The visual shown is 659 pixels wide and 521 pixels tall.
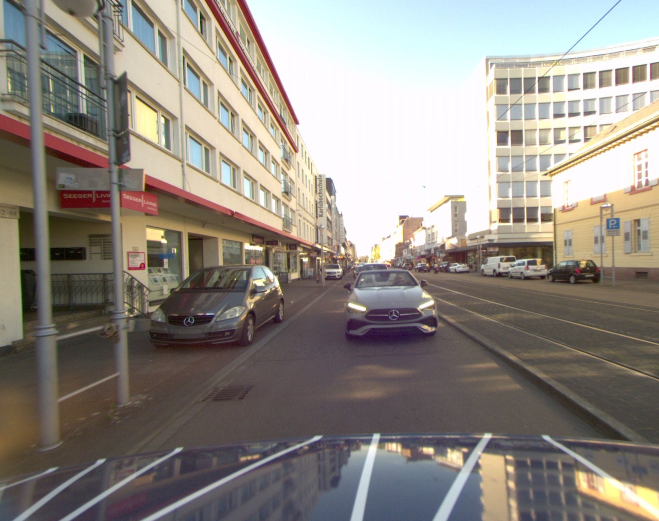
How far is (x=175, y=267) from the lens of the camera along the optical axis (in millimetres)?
12534

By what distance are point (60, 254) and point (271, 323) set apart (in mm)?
5707

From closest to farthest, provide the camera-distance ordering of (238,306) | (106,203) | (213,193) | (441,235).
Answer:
(106,203) < (238,306) < (213,193) < (441,235)

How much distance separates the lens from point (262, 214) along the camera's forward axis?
72.0 feet

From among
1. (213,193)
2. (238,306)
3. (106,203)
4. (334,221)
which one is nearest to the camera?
(106,203)

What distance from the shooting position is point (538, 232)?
123 feet

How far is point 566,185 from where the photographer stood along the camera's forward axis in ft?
80.3

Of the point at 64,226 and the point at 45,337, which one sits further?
the point at 64,226

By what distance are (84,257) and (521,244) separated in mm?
40877

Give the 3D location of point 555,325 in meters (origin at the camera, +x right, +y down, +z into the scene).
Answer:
(5.28, 1.51, 6.94)

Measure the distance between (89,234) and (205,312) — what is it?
5.38m

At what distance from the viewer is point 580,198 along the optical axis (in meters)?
22.6

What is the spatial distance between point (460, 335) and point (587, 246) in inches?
890

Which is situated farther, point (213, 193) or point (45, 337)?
point (213, 193)

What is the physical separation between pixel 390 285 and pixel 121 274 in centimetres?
717

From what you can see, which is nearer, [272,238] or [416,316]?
[416,316]

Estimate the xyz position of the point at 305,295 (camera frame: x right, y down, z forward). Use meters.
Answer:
(-1.17, 1.91, 18.27)

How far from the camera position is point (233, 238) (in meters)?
17.2

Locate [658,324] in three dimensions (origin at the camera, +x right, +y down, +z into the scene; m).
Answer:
(7.49, 1.44, 6.41)

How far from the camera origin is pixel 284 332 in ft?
27.8

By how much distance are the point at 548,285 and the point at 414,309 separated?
16.8 meters

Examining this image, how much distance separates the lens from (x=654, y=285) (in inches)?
570

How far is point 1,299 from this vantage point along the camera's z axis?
6704mm
